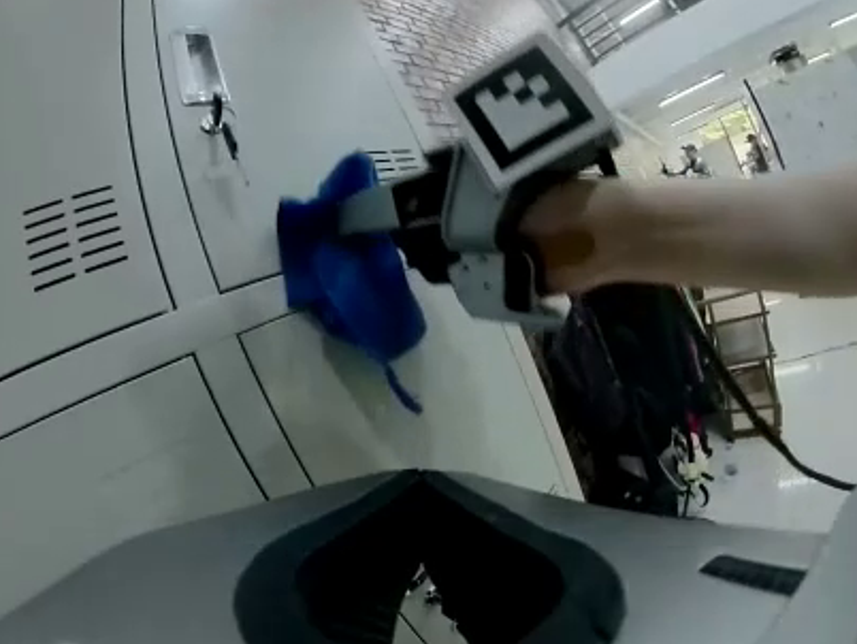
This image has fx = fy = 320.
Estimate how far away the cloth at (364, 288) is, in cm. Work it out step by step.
True span ≈ 8.6 cm
Endpoints: (299, 310), (406, 275)
Apparent span = √((406 − 299)² + (310 − 275)²) = 113 px
Depth = focal length × true span ÷ apparent span = 320 × 8.6 ÷ 113 = 24.4 cm
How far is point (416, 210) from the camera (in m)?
0.191
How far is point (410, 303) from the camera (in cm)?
24.7
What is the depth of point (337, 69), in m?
0.317
